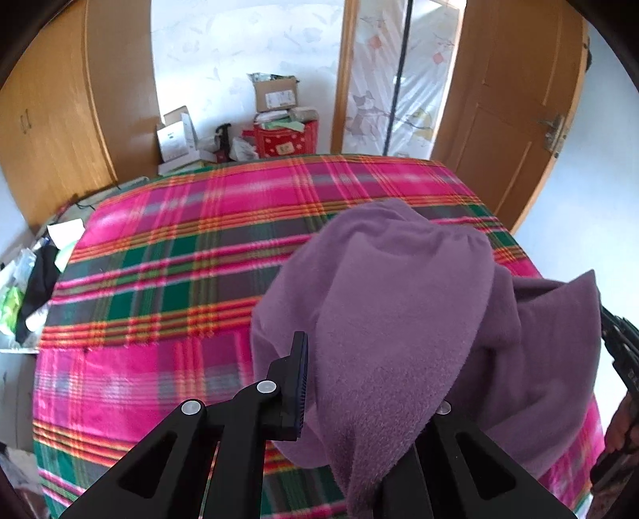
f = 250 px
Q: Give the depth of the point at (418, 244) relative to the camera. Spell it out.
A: Twenty-one centimetres.
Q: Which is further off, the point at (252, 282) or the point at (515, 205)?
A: The point at (515, 205).
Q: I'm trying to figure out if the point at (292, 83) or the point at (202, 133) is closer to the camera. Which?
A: The point at (292, 83).
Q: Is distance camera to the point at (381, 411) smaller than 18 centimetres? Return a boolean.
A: True
